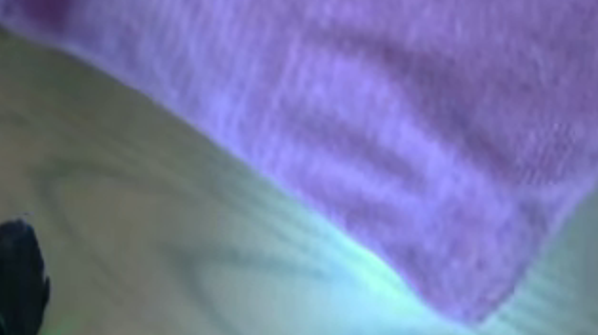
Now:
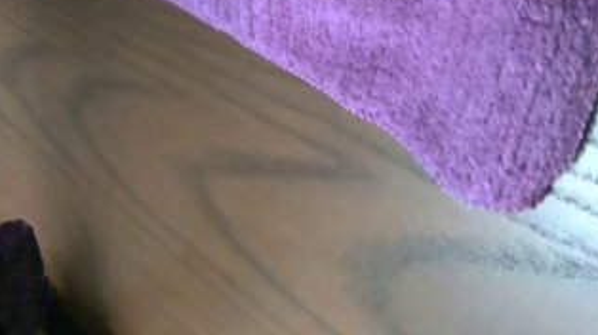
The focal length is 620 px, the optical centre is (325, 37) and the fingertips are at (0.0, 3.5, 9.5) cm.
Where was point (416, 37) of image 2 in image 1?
[414, 205]
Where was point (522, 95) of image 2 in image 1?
[495, 264]
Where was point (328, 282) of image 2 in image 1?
out of view
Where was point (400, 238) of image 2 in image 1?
[379, 331]
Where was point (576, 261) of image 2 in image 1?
out of view
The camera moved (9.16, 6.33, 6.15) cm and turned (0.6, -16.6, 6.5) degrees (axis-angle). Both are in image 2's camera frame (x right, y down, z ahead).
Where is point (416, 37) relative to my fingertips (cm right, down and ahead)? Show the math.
Same point in image 1: (414, 205)
Lens distortion: small
Without the rotation = (414, 205) rotated by (-0.6, 16.6, -6.5) degrees = (633, 205)
Disparity in x = 633 - 416 = 217 px
Pixels from centre = 633 - 325 = 308 px
Depth = (focal length * move right - pixels from centre * move ahead) / disparity = (620 * 9.16 - 308 * 6.15) / 217 = (5679.2 - 1894.2) / 217 = 3785 / 217 = 17.4 cm
Right of the camera = (x - centre x) * depth / focal length = (416 - 325) * 17.4 / 620 = 2.6 cm
Down from the camera = (y - centre y) * depth / focal length = (37 - 37) * 17.4 / 620 = 0.0 cm
From the fingertips = (right, down, depth) - fingertips = (2.6, 0.0, 17.4) - (0.0, 3.5, 9.5) = (2.6, -3.5, 7.9) cm
Is that point where the fingertips would close? no
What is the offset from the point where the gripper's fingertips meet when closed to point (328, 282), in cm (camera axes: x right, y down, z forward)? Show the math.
Same point in image 1: out of view, so can't triangulate
Depth ≈ 22.4 cm
Right of the camera = (x - centre x) * depth / focal length = (328 - 325) * 22.4 / 620 = 0.1 cm
Down from the camera = (y - centre y) * depth / focal length = (282 - 37) * 22.4 / 620 = 8.9 cm
From the fingertips = (right, down, depth) - fingertips = (0.1, 8.9, 22.4) - (0.0, 3.5, 9.5) = (0.1, 5.4, 12.9) cm
Is that point where the fingertips would close? no
